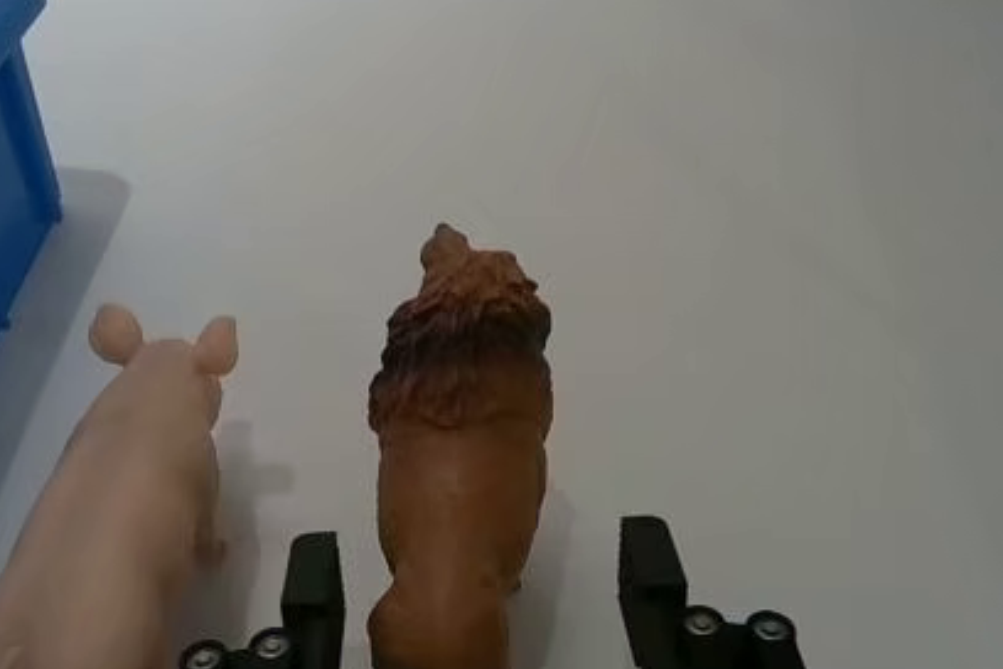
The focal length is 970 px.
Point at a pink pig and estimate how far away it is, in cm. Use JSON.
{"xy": [72, 662], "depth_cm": 14.0}
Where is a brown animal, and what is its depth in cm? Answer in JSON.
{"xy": [460, 392], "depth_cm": 16.8}
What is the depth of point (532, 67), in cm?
37.2
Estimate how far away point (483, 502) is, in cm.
16.1
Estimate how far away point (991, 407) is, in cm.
24.8
